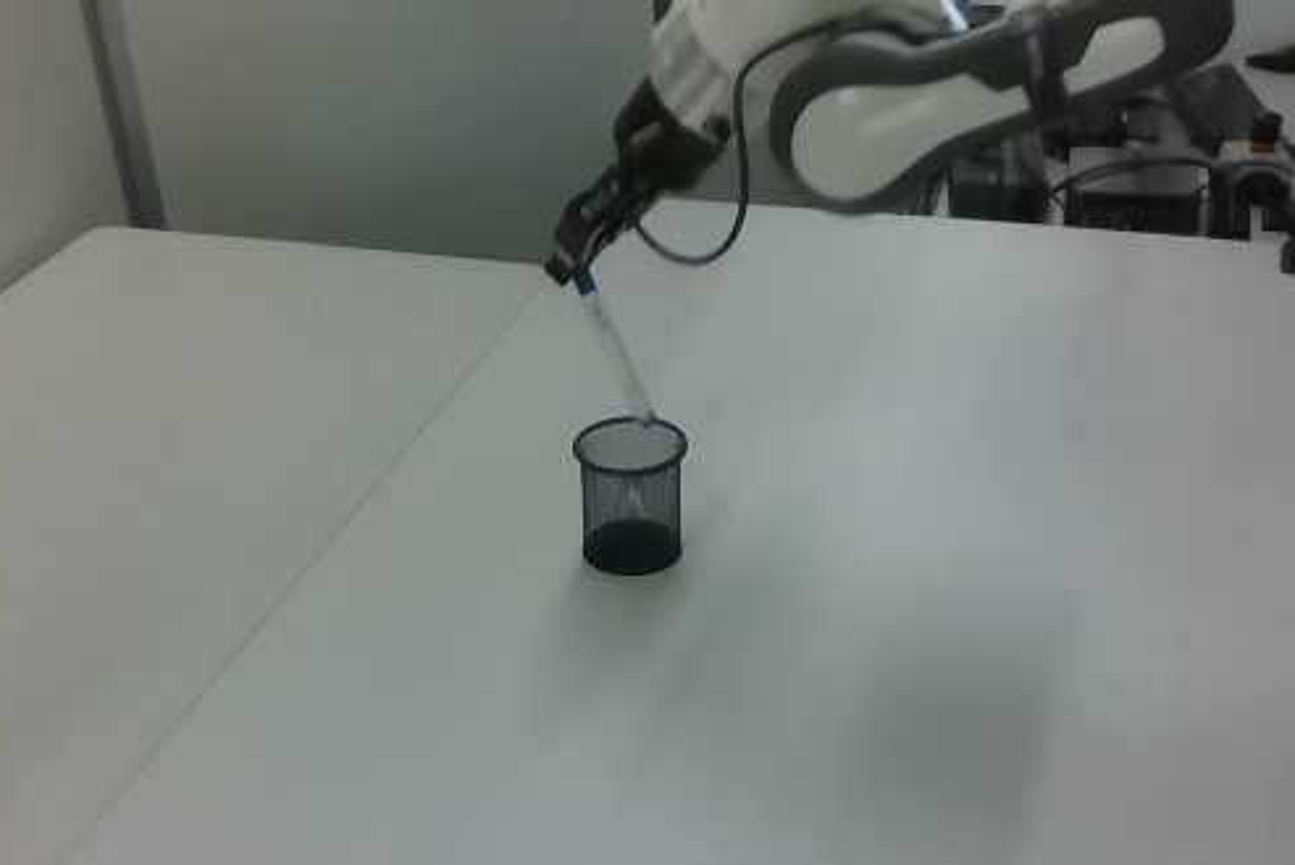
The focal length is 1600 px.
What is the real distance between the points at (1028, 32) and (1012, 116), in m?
0.05
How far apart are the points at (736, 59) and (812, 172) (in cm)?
11.9
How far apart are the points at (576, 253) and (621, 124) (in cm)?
9.7
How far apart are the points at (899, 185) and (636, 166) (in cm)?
21.8
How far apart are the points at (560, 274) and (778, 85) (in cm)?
22.8
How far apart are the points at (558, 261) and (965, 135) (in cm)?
35.6
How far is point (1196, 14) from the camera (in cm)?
85.3
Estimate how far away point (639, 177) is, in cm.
110.4
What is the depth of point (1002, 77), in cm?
89.3
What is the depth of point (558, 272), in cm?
119.7
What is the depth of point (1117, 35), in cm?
86.6
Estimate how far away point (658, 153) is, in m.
1.09
